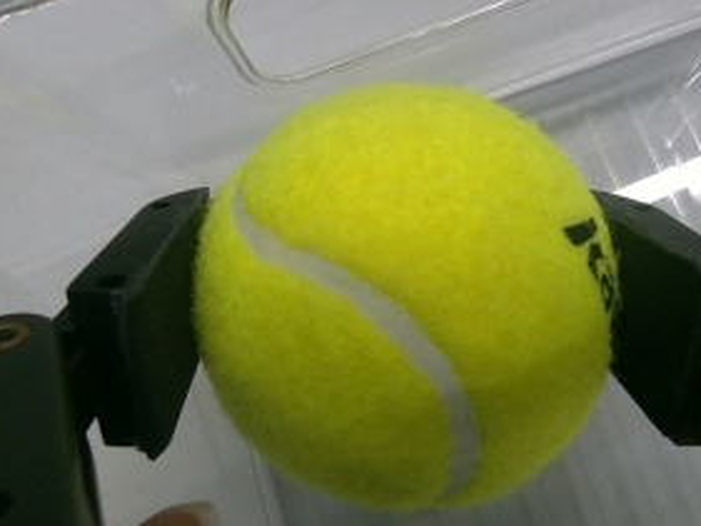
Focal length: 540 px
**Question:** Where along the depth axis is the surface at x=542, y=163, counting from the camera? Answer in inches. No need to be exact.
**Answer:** Around 3 inches

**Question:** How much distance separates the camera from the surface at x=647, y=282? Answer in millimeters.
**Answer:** Around 86 millimeters

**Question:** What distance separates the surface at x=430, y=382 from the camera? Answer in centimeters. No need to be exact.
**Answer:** Around 7 centimeters

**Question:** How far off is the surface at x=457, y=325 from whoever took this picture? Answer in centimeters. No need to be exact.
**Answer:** Around 7 centimeters

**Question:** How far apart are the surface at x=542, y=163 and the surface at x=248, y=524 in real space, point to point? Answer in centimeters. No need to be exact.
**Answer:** Around 10 centimeters

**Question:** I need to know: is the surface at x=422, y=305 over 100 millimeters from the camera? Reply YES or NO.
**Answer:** NO

